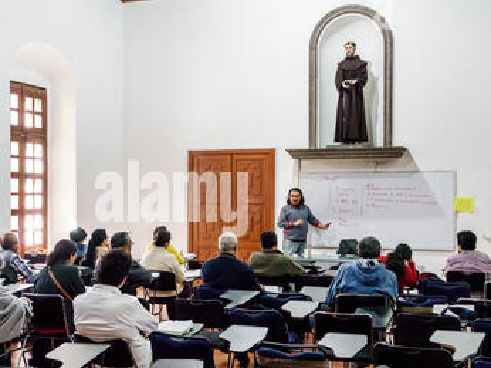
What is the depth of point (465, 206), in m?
8.805
